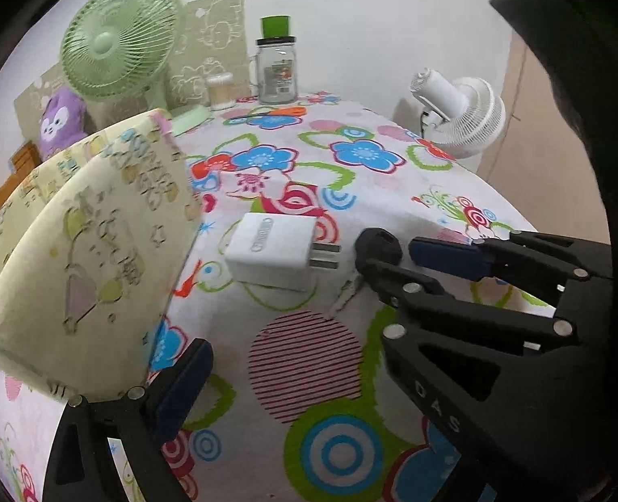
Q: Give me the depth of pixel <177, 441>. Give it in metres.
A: 0.08
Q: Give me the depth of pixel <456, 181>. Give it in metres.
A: 0.23
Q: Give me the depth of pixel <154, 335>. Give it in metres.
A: 0.11
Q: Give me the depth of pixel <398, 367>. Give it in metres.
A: 0.06
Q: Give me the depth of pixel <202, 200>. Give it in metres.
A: 0.20
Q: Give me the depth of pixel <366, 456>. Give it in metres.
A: 0.08
